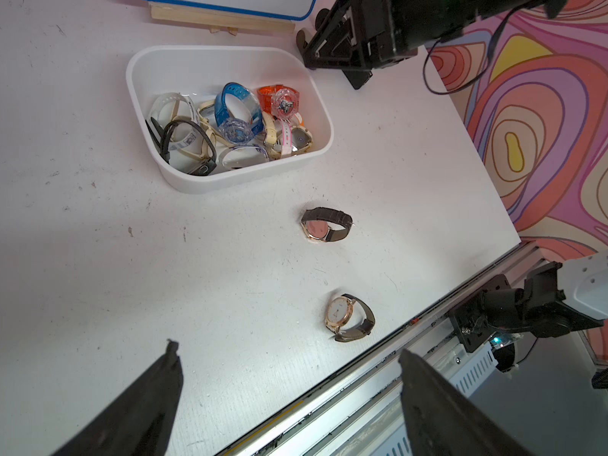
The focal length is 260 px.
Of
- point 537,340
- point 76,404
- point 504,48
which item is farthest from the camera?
point 504,48

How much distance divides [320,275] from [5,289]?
1.083ft

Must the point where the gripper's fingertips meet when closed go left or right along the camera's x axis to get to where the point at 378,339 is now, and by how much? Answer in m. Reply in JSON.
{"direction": "right", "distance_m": 0.114}

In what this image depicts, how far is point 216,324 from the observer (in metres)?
0.287

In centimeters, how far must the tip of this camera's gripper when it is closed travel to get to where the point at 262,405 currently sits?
24.0

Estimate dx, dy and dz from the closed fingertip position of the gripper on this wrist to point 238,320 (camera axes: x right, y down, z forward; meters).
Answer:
(-0.072, 0.053, 0.203)

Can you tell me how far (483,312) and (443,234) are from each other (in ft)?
0.464

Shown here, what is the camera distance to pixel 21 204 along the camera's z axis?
0.232 m

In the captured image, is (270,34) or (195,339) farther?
(270,34)

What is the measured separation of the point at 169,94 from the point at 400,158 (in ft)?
1.384

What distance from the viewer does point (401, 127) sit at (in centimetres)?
55.6

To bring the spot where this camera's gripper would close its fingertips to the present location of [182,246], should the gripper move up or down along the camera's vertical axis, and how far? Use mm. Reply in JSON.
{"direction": "up", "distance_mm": 29}

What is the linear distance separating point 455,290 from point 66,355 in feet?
1.904

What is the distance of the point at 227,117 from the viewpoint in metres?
0.328

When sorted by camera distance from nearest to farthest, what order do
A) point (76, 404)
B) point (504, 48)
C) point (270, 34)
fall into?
point (76, 404), point (270, 34), point (504, 48)

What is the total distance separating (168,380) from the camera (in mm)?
85

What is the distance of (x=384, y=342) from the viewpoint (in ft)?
1.320

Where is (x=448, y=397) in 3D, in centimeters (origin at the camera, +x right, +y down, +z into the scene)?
(3.9, 4.4, 7.4)

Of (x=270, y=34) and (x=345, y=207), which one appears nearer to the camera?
(x=345, y=207)

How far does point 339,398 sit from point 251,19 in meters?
0.534

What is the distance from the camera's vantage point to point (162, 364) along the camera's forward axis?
0.083 meters

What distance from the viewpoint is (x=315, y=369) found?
327 millimetres

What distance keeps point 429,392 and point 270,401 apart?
0.876ft

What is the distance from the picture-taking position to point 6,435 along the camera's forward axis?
7.59 inches

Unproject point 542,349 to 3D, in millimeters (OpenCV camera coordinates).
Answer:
(481, 230, 553)

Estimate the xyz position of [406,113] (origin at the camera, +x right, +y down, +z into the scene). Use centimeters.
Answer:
(22.5, -23.8, 57.8)
